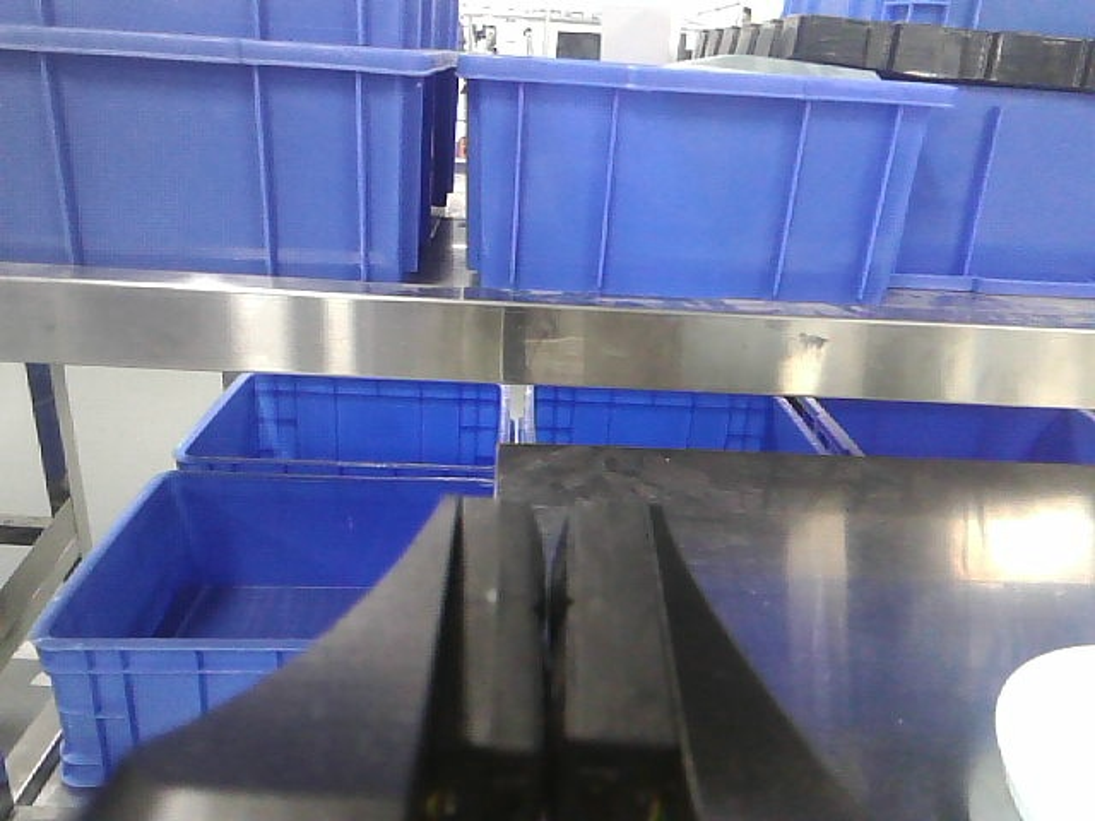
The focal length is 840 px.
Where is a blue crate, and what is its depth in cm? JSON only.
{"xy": [161, 149], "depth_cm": 55.0}
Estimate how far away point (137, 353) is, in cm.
52.9
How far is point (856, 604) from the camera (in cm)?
46.9
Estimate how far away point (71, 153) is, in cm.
56.3
